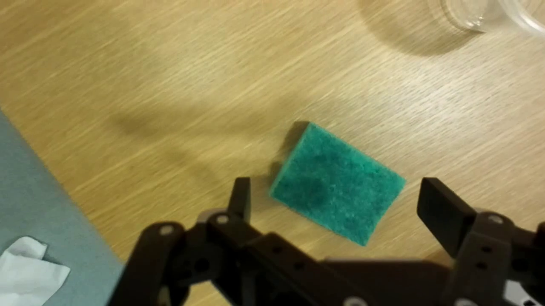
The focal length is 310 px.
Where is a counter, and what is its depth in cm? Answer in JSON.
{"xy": [179, 64], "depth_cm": 22.2}
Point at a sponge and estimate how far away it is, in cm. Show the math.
Location: (338, 185)
Edge pixels: (282, 153), (383, 214)
Size in pixels = sqrt((383 - 282)^2 + (214 - 153)^2) = 118 px
Actual size: about 8.8 cm
Depth = focal length * actual size / size in pixels = 310 * 8.8 / 118 = 23.1 cm
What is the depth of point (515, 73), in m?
0.233
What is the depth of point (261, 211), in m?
0.246
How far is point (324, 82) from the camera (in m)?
0.229
